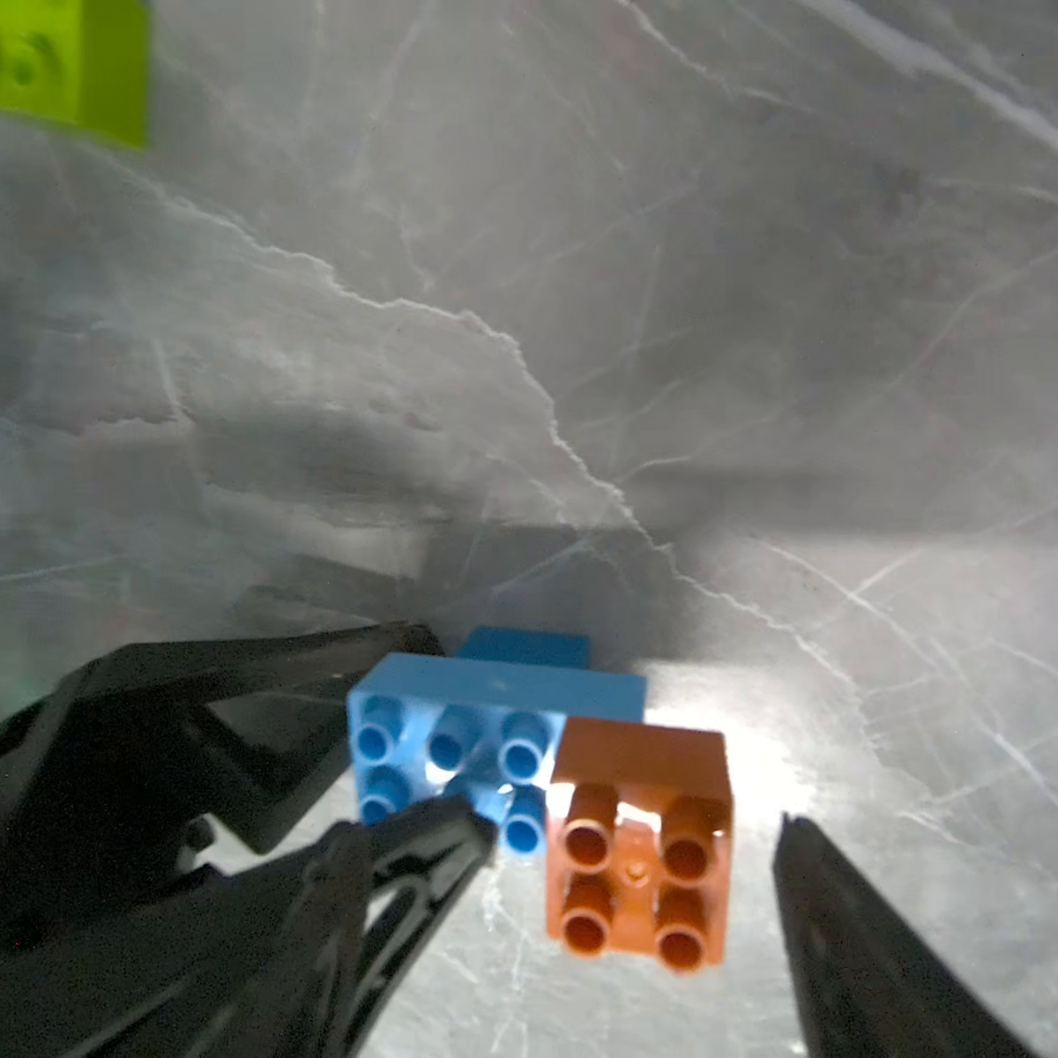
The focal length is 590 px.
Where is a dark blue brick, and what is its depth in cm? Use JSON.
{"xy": [525, 646], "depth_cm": 15.5}
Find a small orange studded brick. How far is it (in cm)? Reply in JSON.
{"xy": [638, 844], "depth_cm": 10.2}
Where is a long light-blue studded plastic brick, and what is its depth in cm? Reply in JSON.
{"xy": [488, 696], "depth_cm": 12.3}
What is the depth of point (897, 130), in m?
0.124
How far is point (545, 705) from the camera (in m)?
0.121
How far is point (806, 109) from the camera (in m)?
0.126
